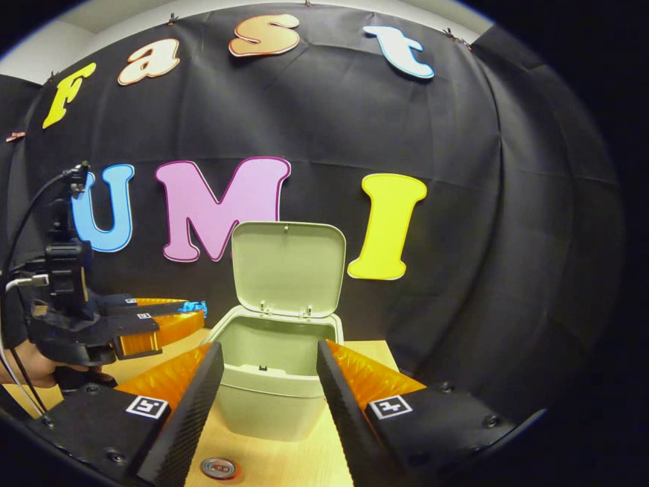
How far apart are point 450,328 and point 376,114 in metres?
0.76

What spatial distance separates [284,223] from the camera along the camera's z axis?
37.6 centimetres

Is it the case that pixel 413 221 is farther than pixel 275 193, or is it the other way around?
pixel 413 221

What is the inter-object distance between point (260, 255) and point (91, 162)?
642 millimetres

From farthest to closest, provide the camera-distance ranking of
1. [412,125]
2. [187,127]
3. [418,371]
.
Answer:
[418,371] → [412,125] → [187,127]

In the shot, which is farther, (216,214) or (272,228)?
(216,214)

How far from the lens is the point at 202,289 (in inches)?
24.26

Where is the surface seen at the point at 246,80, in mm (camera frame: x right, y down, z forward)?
(-159, -458, 436)

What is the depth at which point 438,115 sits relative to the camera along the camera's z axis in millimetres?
494

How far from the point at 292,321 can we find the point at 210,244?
1.019 feet

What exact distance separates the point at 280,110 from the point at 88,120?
2.024ft

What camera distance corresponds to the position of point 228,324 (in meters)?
0.37

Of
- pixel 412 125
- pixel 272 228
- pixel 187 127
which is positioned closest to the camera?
pixel 272 228

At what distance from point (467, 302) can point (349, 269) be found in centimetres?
44.9

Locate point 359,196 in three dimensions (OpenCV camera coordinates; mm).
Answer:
(85, -121, 547)

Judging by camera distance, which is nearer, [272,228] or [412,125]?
[272,228]

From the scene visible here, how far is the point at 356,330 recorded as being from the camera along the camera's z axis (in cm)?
72.3

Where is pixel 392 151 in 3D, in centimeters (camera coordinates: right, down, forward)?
(17.3, -24.3, 51.9)

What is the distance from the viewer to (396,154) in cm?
52.1

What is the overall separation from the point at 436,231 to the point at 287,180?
40.9cm

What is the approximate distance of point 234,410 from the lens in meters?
0.26

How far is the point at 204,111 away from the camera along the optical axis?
1.461 feet

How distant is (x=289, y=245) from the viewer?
1.282 feet
